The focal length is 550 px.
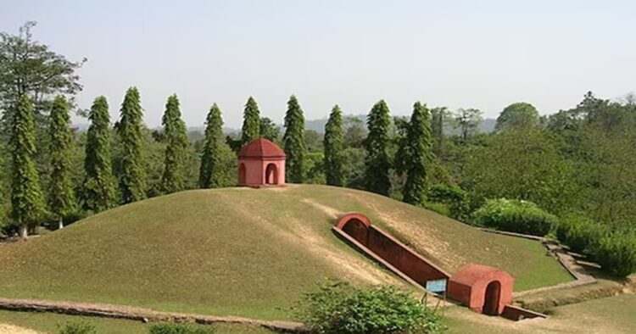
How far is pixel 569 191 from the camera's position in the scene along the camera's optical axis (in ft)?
120

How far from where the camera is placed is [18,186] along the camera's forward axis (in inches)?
1133

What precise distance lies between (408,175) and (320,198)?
1402cm

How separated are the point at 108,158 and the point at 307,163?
17992 mm

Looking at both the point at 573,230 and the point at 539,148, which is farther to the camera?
the point at 539,148

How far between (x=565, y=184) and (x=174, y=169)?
26.0 m

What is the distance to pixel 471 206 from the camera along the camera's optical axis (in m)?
39.8

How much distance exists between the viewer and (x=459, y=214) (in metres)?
38.4

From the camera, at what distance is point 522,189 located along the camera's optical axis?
37.9 m

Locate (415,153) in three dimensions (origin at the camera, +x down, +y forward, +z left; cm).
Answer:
(-87, 3634, -647)

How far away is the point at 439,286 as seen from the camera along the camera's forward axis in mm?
14914

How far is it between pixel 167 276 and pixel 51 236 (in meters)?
6.10

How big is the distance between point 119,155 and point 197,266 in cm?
2757

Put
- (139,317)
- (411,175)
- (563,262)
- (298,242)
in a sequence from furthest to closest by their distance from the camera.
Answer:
(411,175), (563,262), (298,242), (139,317)

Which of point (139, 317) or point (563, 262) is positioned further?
point (563, 262)

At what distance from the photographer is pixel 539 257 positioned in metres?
25.4

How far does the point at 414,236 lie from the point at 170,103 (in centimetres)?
2120

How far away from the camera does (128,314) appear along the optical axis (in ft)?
48.3

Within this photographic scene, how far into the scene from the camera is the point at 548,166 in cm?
3722

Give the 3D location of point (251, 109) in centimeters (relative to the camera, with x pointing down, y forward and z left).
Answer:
(-399, 3831, 464)

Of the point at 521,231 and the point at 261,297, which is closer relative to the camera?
the point at 261,297

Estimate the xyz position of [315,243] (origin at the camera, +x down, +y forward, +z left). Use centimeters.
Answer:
(283, 2028, 11)

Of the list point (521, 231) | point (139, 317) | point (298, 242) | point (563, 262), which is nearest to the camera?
point (139, 317)
